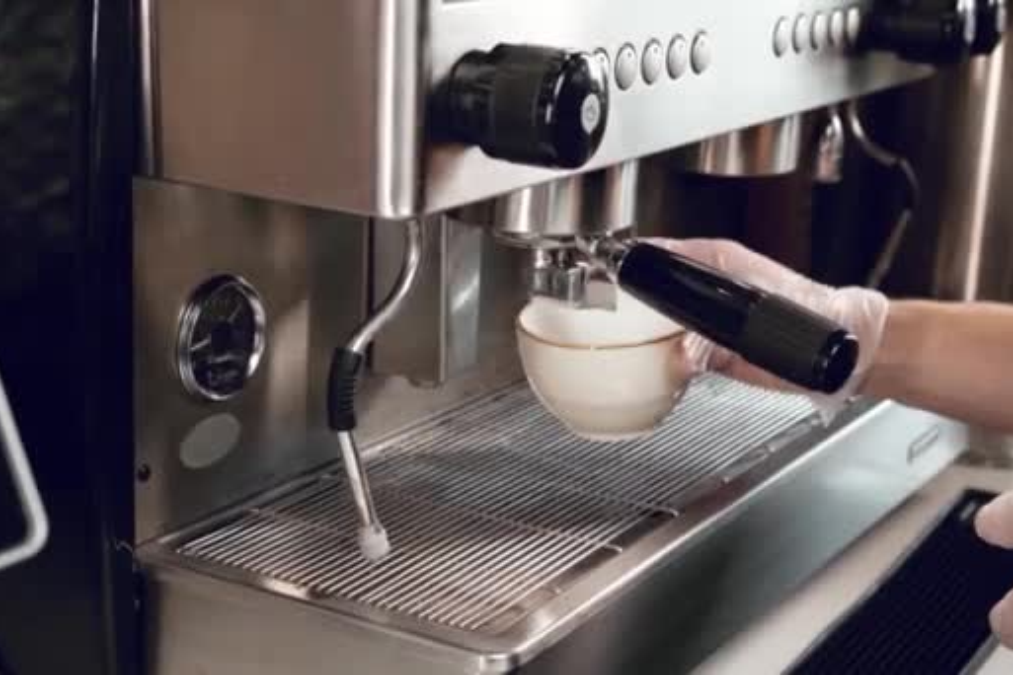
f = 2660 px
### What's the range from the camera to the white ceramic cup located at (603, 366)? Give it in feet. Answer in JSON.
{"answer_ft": 5}

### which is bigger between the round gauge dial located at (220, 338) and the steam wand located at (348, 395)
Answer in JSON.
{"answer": "steam wand"}

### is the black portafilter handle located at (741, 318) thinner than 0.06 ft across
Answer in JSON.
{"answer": false}

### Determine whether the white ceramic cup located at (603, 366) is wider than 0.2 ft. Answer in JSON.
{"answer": true}

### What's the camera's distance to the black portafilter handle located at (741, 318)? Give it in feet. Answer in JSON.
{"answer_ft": 4}

